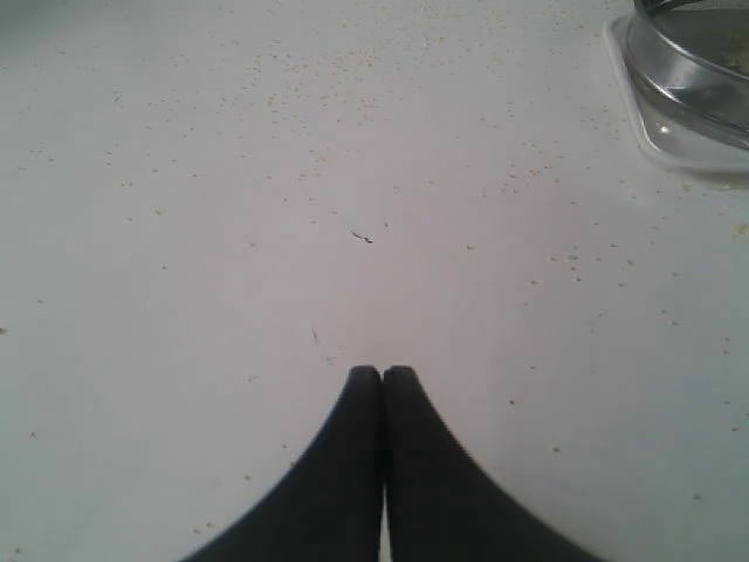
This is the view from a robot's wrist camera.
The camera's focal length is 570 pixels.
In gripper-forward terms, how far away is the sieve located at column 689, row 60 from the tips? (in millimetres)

253 mm

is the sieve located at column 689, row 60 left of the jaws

no

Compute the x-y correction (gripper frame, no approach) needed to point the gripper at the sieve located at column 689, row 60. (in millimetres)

right by 181 mm and up by 59 mm

